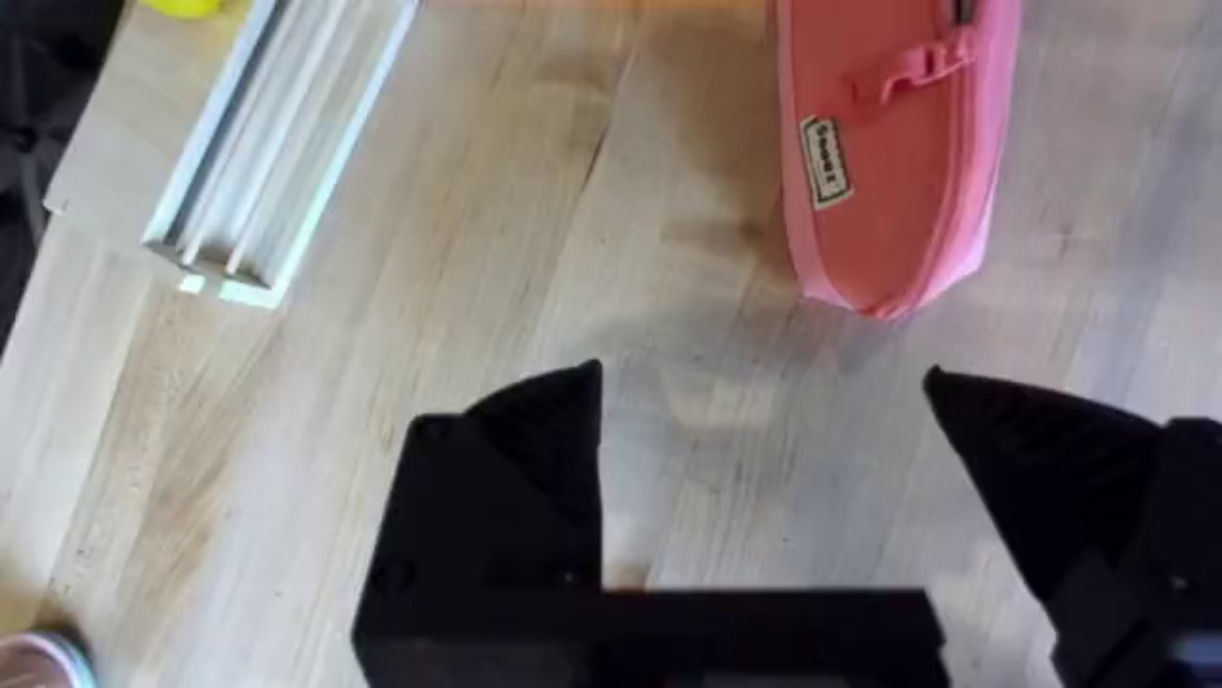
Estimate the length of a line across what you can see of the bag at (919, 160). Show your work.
Physical span ≈ 8.1 cm
Edges: (781, 160), (999, 160)
Apparent span = 999 - 781 = 218 px
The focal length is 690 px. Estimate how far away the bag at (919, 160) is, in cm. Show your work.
Depth = focal length · physical span / apparent span = 690 · 8.1 / 218 = 25.6 cm
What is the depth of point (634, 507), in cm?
32.1
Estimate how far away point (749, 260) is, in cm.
32.3
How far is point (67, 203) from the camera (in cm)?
35.6
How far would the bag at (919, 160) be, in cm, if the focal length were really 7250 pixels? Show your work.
Depth = focal length · physical span / apparent span = 7250 · 8.1 / 218 = 269.4 cm
